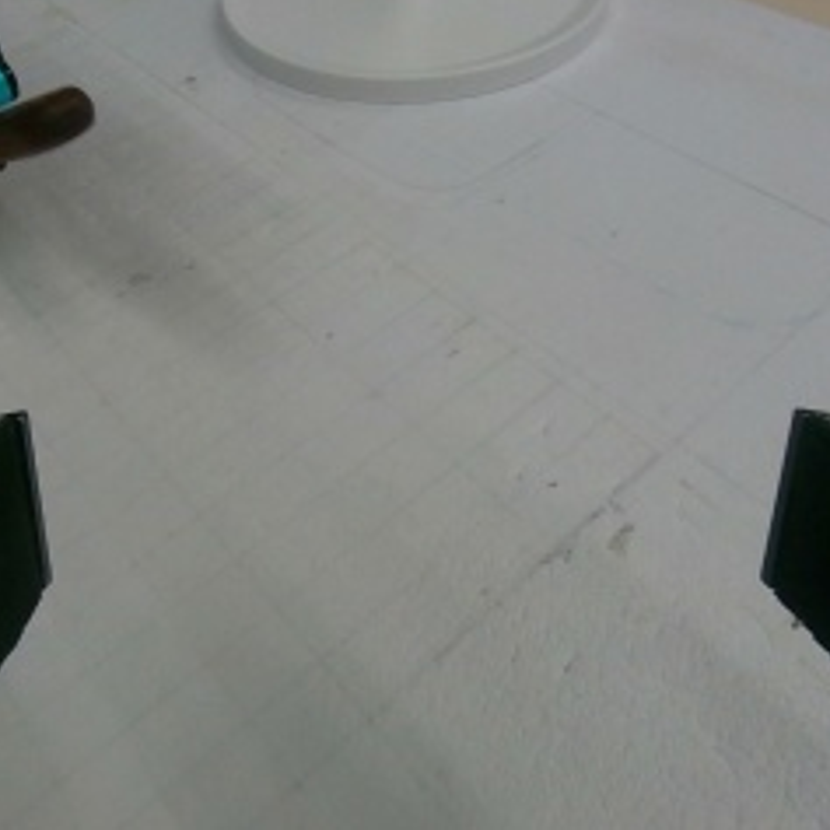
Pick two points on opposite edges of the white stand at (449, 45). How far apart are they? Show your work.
Physical size: about 16.7 cm
Opposite edges: (239, 45), (579, 45)
Apparent size = 579 - 239 = 340 px
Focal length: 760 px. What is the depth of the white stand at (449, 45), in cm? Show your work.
Distance = focal length * physical size / apparent size = 760 * 16.7 / 340 = 37.3 cm
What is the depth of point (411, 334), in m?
0.27
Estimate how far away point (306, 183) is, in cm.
32.8
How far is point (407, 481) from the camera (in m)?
0.23
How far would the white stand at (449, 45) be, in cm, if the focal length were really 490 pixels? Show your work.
Distance = focal length * physical size / apparent size = 490 * 16.7 / 340 = 24.1 cm
